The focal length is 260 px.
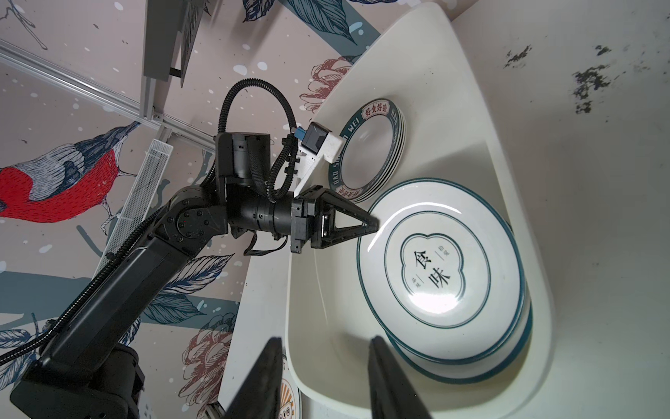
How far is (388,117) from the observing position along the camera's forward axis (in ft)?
1.423

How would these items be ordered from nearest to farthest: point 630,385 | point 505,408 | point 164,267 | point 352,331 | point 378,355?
point 378,355
point 505,408
point 630,385
point 164,267
point 352,331

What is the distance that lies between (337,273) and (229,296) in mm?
545

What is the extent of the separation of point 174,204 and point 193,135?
0.648 meters

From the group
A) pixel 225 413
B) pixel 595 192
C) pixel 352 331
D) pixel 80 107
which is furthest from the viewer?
pixel 80 107

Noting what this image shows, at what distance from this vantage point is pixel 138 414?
34.4 centimetres

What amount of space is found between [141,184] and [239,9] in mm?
521

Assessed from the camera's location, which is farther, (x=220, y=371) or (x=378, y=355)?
(x=220, y=371)

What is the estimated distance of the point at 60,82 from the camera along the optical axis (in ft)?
2.151

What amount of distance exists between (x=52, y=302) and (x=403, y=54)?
0.929 meters

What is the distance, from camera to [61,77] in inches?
25.72

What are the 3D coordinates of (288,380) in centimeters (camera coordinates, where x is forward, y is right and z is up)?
(48.5, -8.6, -29.3)

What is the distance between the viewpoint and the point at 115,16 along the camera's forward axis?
1.691 ft

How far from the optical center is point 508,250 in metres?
0.239

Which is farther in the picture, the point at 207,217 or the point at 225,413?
the point at 207,217

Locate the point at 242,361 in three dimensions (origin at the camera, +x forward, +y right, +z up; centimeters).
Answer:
(66.7, -23.8, -36.1)

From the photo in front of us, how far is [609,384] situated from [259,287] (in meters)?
0.664

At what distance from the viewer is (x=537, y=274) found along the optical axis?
0.559 feet

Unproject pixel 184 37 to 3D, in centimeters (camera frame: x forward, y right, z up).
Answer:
(37.1, -22.5, 24.0)

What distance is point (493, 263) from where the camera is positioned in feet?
0.819

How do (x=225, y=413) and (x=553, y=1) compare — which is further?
(x=553, y=1)

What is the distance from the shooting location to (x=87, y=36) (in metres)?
0.565

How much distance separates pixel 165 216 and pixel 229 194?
7.8 cm
